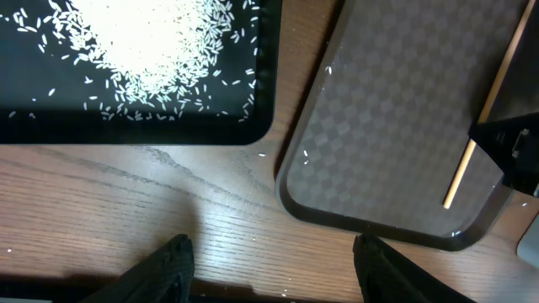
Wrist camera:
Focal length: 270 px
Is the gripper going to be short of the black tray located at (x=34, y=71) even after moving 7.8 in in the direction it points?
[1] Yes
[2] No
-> [2]
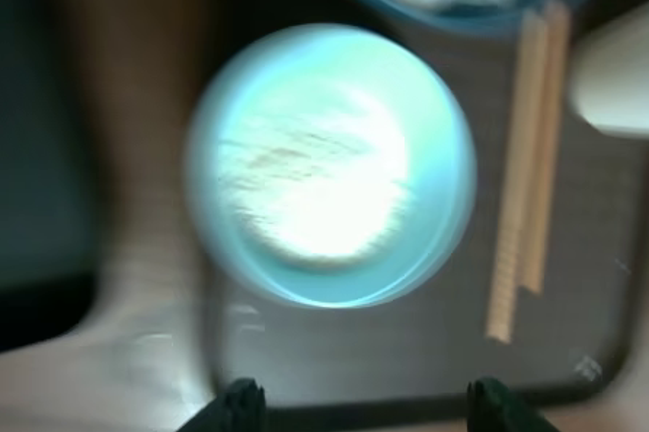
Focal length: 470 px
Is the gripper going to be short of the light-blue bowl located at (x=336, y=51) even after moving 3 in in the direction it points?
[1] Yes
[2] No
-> [1]
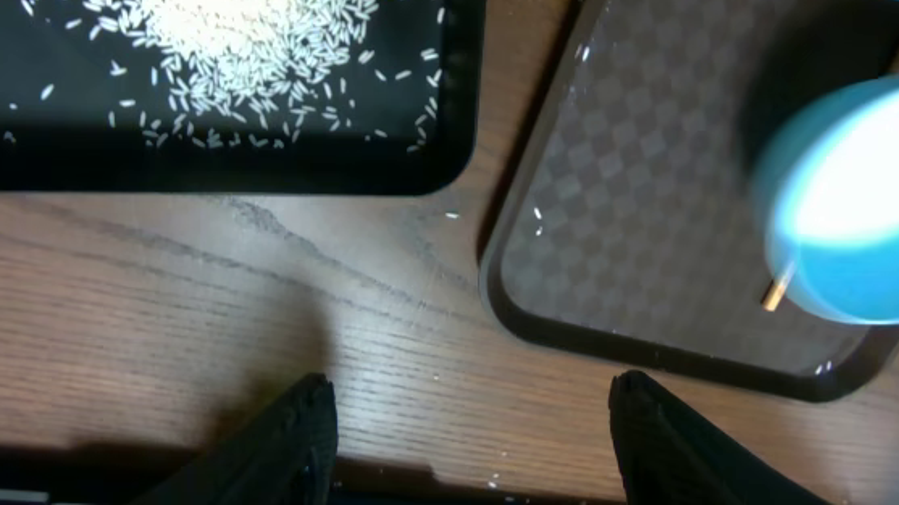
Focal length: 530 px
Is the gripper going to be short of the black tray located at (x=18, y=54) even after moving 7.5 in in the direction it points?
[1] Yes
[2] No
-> [2]
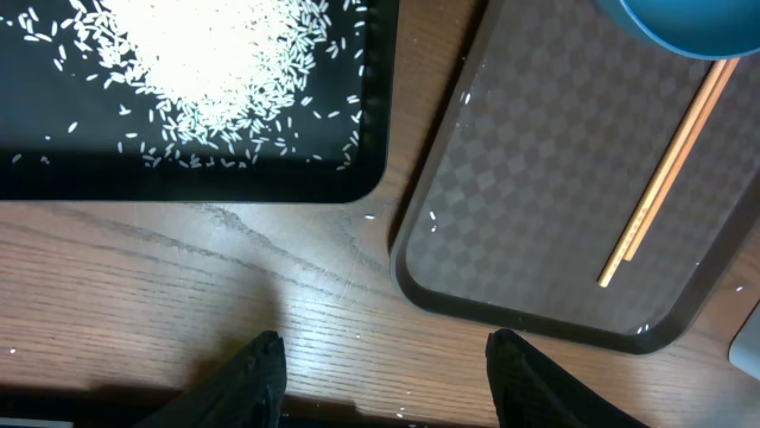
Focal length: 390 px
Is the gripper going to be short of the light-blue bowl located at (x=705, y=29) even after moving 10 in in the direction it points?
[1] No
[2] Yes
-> [1]
